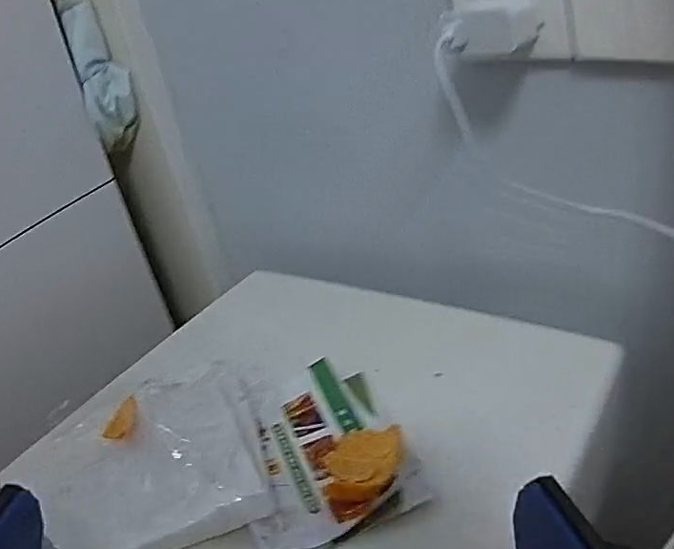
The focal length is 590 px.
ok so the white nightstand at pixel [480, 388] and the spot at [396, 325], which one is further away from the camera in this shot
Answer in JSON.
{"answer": "spot at [396, 325]"}
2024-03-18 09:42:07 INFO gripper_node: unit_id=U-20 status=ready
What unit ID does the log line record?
U-20
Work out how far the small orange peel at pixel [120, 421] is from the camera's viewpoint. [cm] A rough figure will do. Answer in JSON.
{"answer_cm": 39}
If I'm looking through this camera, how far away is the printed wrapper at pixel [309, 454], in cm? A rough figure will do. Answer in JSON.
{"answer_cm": 36}
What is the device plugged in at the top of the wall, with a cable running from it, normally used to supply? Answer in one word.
Power
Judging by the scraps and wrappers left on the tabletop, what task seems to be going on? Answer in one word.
Cleaning
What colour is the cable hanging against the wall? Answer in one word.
White
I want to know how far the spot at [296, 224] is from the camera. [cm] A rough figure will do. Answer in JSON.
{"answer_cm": 58}
